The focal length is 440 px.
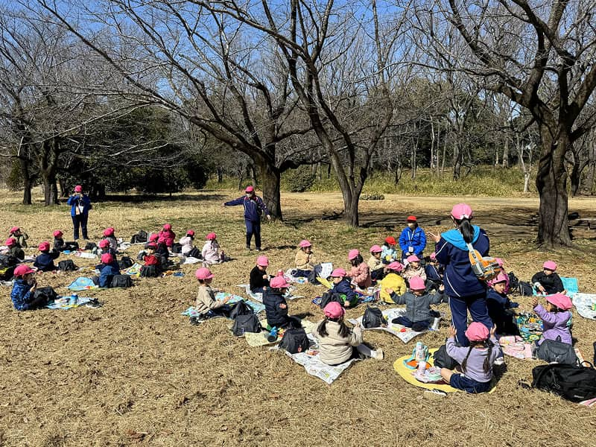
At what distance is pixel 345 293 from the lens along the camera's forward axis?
7172mm

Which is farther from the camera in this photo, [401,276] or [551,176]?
[551,176]

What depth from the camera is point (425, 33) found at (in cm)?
1048

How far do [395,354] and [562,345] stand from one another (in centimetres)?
184

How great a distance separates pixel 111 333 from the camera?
238 inches

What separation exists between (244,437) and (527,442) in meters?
2.34

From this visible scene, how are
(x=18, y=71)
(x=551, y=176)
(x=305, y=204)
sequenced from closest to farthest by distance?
(x=551, y=176) < (x=18, y=71) < (x=305, y=204)

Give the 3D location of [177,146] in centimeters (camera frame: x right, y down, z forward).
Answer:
(-799, -512, 2930)

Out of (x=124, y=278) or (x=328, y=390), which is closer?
(x=328, y=390)

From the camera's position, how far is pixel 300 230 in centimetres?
1532

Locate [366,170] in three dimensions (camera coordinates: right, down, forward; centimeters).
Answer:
(247, -191, 1580)

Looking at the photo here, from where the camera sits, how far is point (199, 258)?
10.6 meters

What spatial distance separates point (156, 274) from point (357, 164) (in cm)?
2614

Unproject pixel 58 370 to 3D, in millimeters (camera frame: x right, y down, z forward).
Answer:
(-2683, 1648, 4941)

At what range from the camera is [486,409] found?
13.5 ft

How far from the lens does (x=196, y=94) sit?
14859mm

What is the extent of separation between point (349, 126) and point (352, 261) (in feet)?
29.1

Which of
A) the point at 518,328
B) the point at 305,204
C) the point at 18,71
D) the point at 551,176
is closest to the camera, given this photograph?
the point at 518,328

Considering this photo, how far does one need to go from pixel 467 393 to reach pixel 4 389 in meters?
4.67

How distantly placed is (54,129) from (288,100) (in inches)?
320

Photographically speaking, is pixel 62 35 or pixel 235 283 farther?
pixel 62 35

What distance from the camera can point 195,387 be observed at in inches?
180

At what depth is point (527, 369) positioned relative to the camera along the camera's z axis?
488 centimetres
